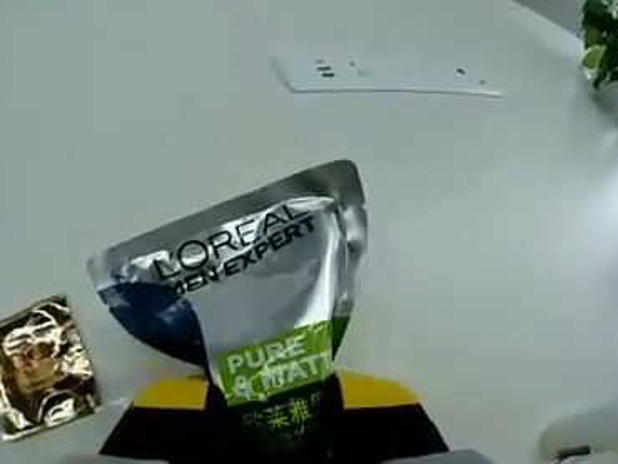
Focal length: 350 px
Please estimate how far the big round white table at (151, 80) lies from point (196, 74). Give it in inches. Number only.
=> 1.5
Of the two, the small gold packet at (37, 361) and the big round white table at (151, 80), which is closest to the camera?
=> small gold packet
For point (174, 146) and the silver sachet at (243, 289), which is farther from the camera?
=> point (174, 146)
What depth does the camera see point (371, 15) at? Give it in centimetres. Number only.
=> 40.1
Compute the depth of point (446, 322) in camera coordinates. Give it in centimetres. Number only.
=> 19.8
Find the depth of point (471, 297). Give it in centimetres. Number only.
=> 21.1
